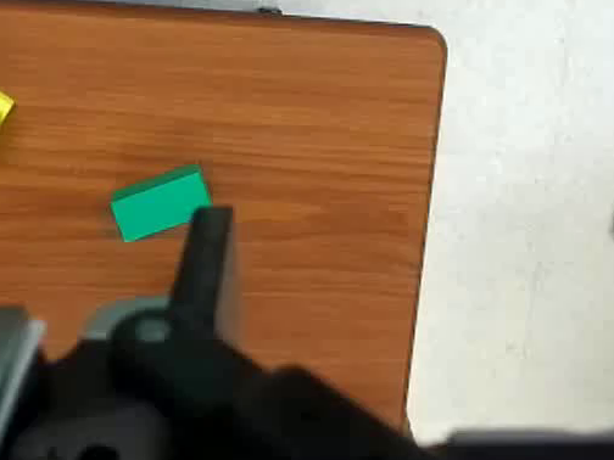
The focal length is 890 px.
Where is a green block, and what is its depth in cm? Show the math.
Position in the image: (154, 206)
Opposite edges: (116, 220), (205, 187)
Apparent size = √((205 − 116)² + (220 − 187)²) = 95 px
Physical size ≈ 5.9 cm
Distance = focal length × physical size / apparent size = 890 × 5.9 / 95 = 55.3 cm
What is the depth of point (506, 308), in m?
1.461
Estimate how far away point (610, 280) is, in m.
1.466
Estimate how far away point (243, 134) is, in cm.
59.5
